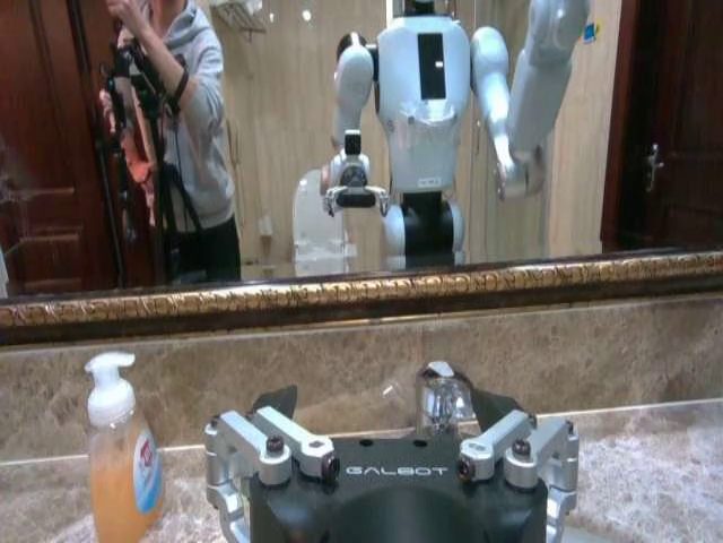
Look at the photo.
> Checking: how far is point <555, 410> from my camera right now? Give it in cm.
Depth: 35.6 centimeters.
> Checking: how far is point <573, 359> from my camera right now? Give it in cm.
Depth: 34.6 centimeters.
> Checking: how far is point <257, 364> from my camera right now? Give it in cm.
Depth: 36.1 centimeters.
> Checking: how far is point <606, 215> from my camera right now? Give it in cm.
Depth: 146.2 centimeters.
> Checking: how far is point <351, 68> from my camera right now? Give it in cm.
Depth: 68.1 centimeters.
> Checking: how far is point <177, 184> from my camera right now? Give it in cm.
Depth: 98.0 centimeters.
